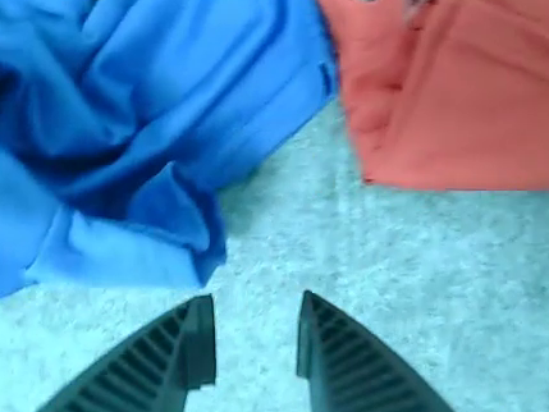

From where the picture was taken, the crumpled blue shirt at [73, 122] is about 23.8 centimeters away.
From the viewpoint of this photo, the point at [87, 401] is 9.7 centimeters away.
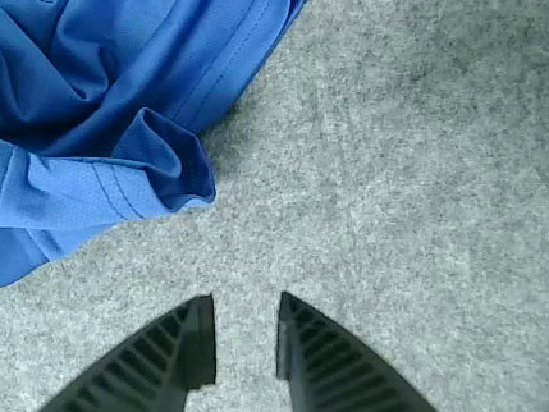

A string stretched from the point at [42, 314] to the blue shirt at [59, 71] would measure 12.6 centimeters.
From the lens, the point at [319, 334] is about 11.9 centimeters away.
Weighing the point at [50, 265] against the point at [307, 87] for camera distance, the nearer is the point at [307, 87].
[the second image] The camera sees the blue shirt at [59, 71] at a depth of 25.1 centimeters.
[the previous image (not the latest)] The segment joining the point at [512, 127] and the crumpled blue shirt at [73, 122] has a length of 17.5 centimeters.
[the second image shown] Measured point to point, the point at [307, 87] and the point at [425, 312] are 10.7 centimeters apart.
